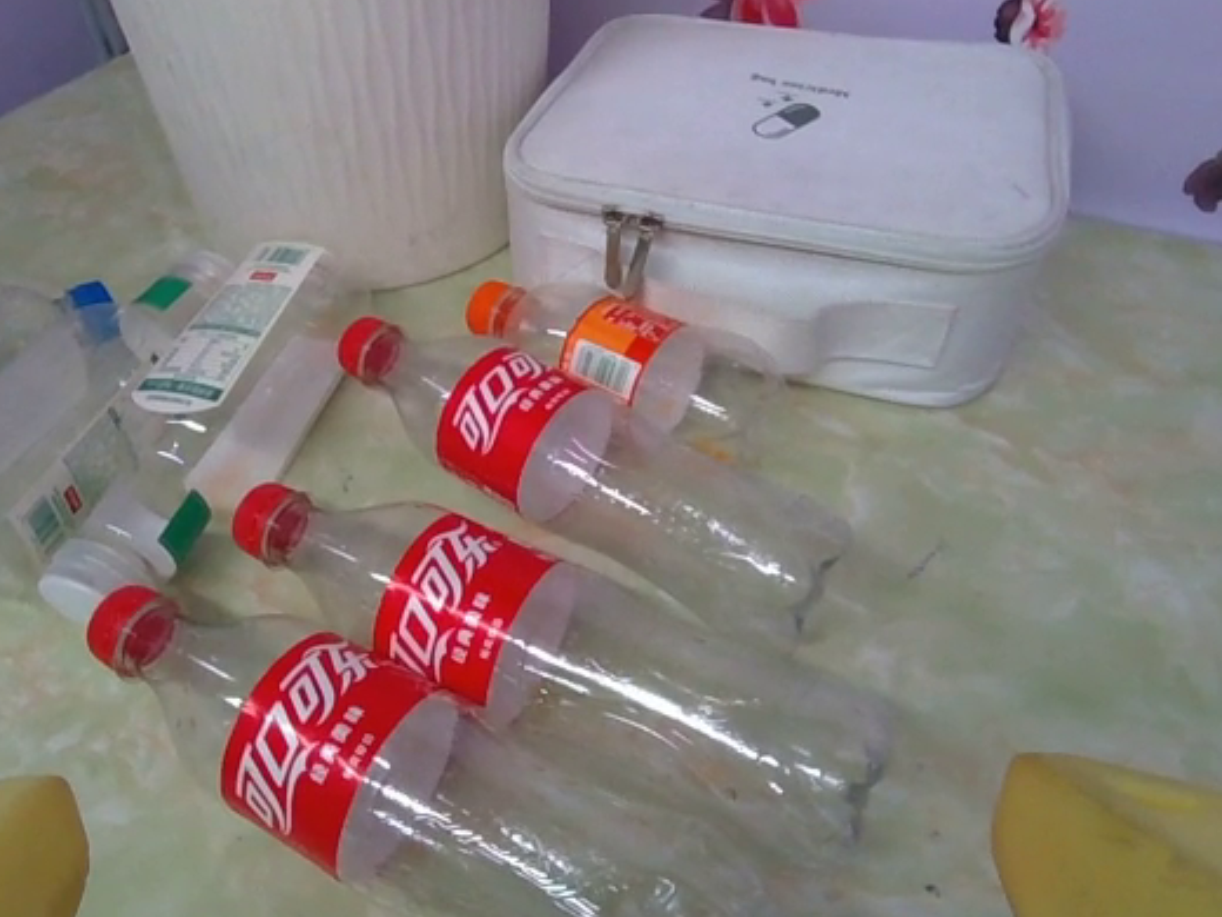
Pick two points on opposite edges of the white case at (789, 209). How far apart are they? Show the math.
Actual size ≈ 23.8 cm
Edges: (507, 185), (1055, 233)
Size in the image = √((1055 - 507)² + (233 - 185)²) = 550 px
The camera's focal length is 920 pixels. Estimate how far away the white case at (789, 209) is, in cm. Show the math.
Distance from the camera = focal length × actual size / size in the image = 920 × 23.8 / 550 = 39.8 cm
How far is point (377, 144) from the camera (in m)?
0.46
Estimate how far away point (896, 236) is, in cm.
37.6
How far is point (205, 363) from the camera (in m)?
0.38
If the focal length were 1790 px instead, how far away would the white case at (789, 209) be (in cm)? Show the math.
Distance from the camera = focal length × actual size / size in the image = 1790 × 23.8 / 550 = 77.5 cm
